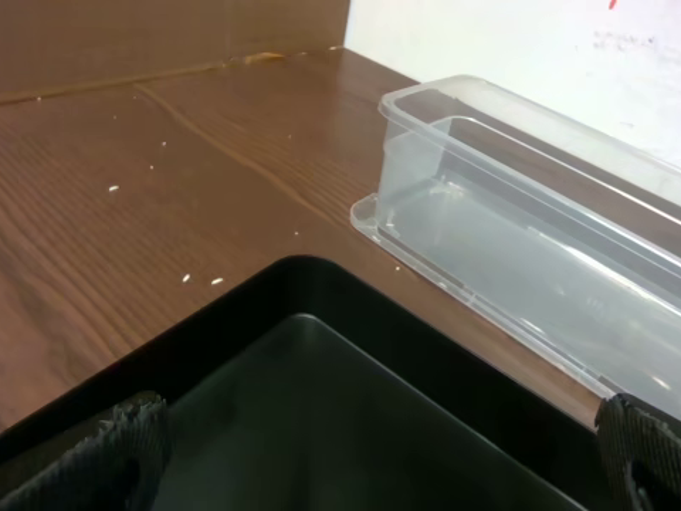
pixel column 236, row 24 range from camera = 55.0 cm
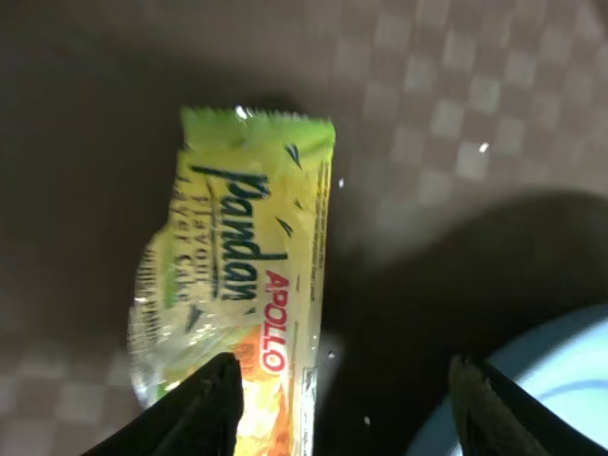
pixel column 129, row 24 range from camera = 13.6 cm
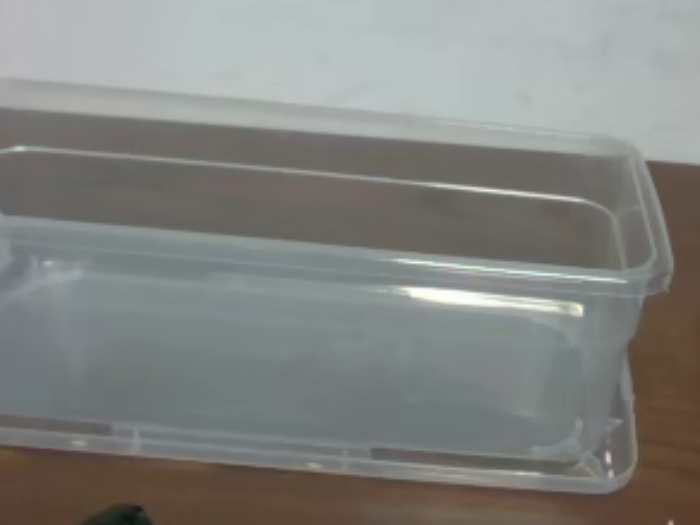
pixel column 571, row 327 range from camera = 27.6 cm
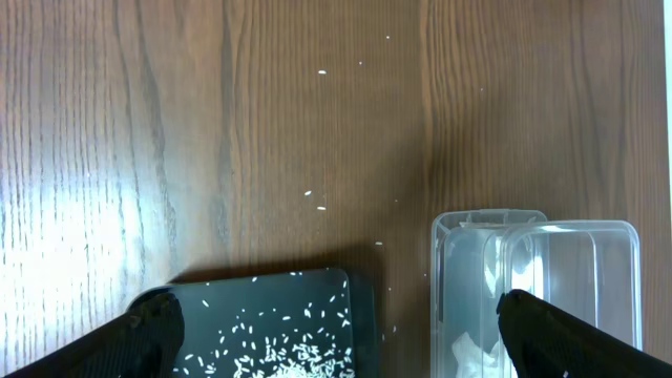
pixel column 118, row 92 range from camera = 27.4 cm
